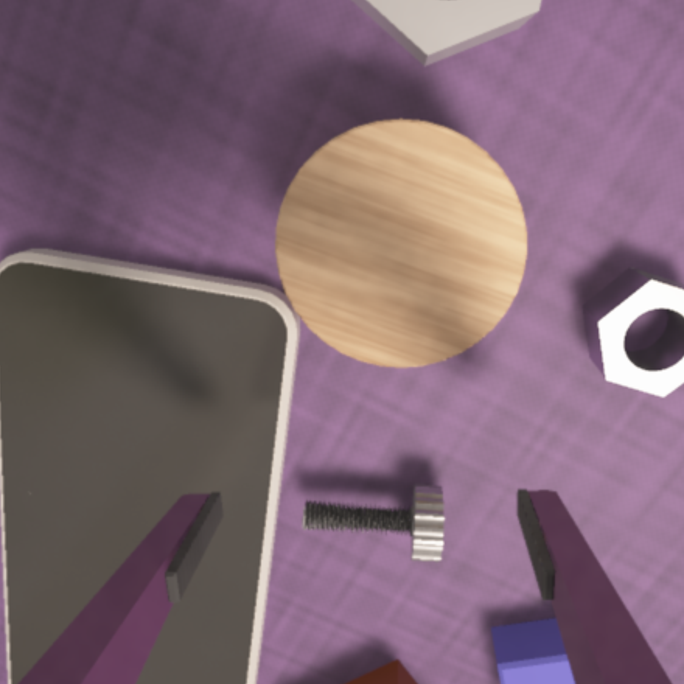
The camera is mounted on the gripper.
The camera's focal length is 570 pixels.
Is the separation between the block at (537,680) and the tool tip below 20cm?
Yes.
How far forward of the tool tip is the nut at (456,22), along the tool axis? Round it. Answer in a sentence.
In the pointing direction, the distance still to close between the jaws and the nut at (456,22) is 1cm.
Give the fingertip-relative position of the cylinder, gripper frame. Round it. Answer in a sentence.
The displacement from the fingertips to the cylinder in the end-effector frame is 1cm to the right, 6cm up and 0cm forward.
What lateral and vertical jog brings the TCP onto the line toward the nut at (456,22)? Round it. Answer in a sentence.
The gripper is lined up with the nut at (456,22) once it moves 2cm to the right and 10cm up.
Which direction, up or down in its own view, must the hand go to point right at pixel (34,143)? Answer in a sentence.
In the gripper's camera frame, the direction toward pixel (34,143) is up.
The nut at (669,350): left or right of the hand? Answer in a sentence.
In this image, the nut at (669,350) sits on the gripper's right.
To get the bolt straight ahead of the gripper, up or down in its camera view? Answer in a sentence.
In this camera frame, the fingers aim at the bolt once they move down.
